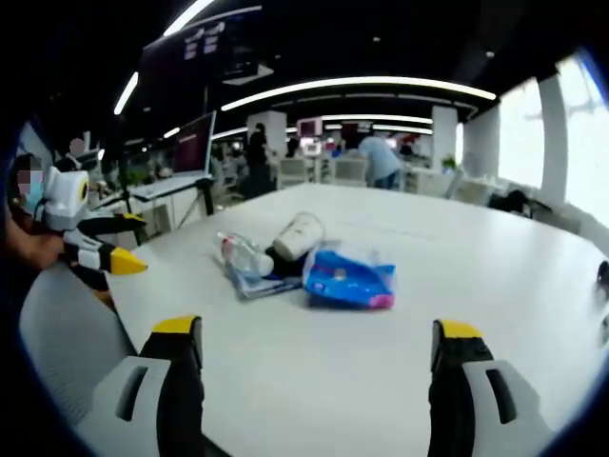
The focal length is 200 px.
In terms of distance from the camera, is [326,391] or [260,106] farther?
[260,106]

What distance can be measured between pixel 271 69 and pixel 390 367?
383.8 centimetres

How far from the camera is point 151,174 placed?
352.7cm

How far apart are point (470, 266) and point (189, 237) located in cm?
71.8

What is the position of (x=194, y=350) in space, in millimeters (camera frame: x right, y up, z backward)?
(-54, -54, -67)

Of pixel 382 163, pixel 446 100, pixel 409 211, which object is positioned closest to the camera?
pixel 409 211

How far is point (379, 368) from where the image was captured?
6.82 inches

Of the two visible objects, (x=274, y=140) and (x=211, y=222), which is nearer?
(x=211, y=222)

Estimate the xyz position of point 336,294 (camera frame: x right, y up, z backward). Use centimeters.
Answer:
(3.0, -8.7, -26.8)

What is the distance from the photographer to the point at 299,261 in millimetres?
346

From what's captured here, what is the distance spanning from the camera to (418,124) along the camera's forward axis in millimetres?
4738

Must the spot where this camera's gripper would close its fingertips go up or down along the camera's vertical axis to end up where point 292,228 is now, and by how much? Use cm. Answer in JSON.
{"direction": "up", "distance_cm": 6.0}

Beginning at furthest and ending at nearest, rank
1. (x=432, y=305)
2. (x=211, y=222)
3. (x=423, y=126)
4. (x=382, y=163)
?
(x=423, y=126)
(x=382, y=163)
(x=211, y=222)
(x=432, y=305)

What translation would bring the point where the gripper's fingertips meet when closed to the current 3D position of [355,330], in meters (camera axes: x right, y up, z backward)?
(0.041, -0.070, -0.102)

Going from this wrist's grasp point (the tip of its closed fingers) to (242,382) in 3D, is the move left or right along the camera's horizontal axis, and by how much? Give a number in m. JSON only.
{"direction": "left", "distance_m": 0.087}

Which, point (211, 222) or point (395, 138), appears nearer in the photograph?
point (211, 222)

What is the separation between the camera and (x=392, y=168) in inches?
96.93

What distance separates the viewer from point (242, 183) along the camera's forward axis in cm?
359.5

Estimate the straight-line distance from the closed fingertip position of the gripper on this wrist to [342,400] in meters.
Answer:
0.110

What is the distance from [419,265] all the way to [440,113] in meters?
5.929

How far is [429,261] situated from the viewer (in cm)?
37.3

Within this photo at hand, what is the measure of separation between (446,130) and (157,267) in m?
6.216

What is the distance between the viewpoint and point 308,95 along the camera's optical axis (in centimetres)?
456.6

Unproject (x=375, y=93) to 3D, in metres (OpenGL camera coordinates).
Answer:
(1.574, 3.553, -4.144)

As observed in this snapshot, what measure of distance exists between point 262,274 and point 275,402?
20.0 cm

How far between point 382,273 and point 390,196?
0.728 meters

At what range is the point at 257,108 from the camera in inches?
185.12
